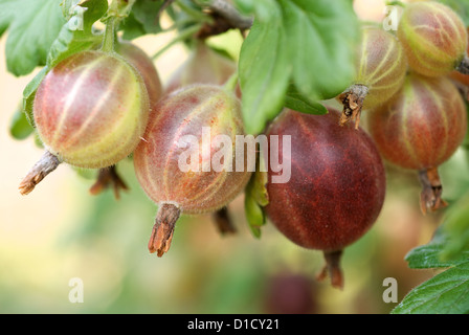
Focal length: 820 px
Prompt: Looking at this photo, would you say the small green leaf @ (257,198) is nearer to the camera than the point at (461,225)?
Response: No.

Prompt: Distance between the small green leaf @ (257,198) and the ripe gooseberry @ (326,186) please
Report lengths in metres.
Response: Approximately 0.012 metres.

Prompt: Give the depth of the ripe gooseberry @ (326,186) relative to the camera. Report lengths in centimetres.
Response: Approximately 13.5 centimetres.

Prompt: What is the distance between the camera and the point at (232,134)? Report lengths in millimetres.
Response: Approximately 129 millimetres.

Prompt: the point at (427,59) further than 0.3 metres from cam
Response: No.

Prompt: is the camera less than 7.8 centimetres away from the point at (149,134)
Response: No.

